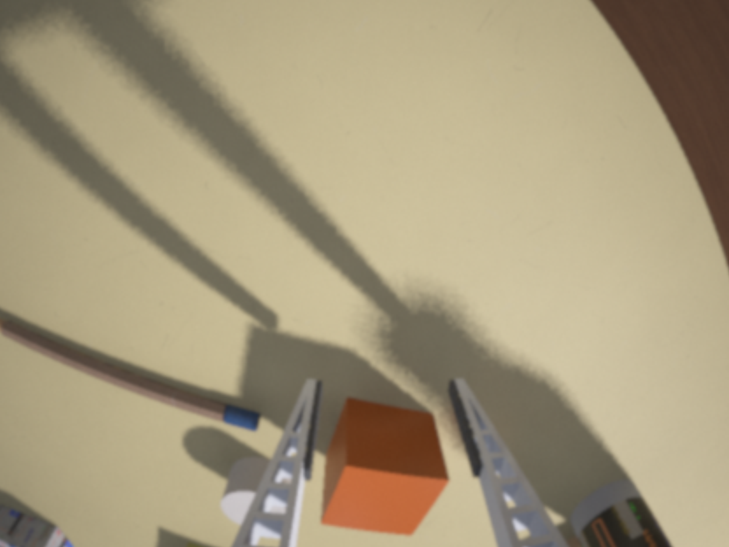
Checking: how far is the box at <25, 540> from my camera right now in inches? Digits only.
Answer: 7.2
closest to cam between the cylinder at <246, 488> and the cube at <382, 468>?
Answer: cube
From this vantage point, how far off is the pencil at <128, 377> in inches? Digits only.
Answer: 5.7
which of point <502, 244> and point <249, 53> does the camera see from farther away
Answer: point <502, 244>
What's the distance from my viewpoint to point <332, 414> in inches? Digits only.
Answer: 6.3
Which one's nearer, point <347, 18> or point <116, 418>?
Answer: point <347, 18>
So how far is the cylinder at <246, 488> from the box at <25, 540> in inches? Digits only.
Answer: 9.0
